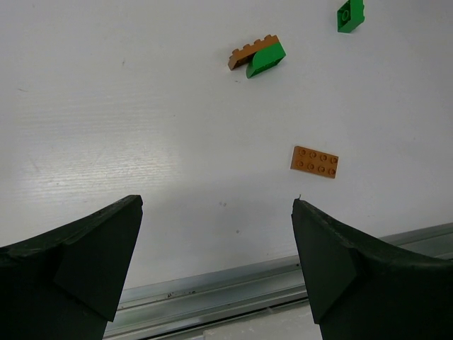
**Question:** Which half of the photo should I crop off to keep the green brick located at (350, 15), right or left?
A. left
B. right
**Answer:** A

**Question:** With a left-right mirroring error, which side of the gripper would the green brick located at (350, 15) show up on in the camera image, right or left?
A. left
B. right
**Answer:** A

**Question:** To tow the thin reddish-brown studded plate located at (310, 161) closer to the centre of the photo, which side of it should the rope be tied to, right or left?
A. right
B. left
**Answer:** B

